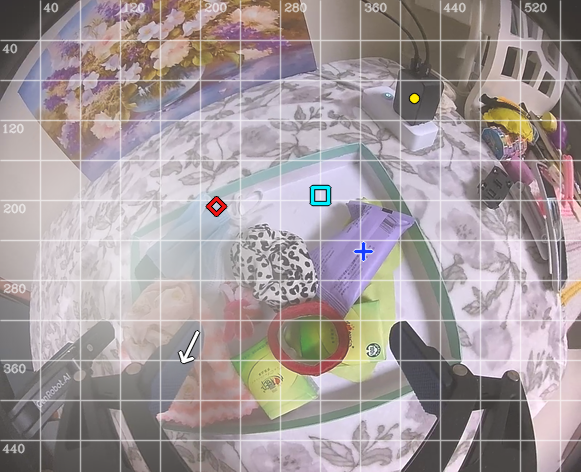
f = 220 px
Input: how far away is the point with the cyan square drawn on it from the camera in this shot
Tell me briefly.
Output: Looks like 22.1 cm.
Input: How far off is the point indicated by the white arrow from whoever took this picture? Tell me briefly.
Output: Its depth is about 8.1 cm.
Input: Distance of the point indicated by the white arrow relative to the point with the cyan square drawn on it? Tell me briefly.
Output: They're about 19.2 cm apart.
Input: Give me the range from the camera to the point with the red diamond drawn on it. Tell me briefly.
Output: About 18.5 cm from the camera.
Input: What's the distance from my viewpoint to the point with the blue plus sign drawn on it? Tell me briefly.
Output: 15.5 cm from the camera.
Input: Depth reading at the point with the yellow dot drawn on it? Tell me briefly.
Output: Approximately 16.9 cm.
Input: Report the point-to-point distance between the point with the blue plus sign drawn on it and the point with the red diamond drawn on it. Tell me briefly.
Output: Best guess: 12.8 cm.
